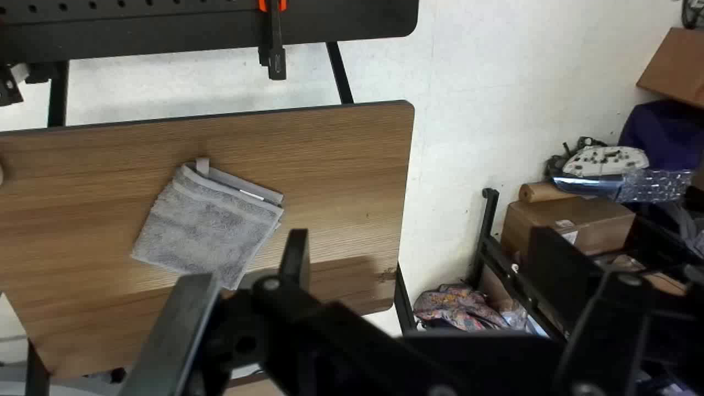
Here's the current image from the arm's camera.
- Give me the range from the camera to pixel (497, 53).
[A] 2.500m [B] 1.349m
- [B]
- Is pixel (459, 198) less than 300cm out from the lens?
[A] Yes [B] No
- [A]
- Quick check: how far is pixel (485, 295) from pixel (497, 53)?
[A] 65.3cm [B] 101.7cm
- [B]
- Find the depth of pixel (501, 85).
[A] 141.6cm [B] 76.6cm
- [A]
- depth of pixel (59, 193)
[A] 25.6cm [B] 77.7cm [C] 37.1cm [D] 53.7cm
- [D]
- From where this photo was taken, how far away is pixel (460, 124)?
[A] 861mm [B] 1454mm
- [B]
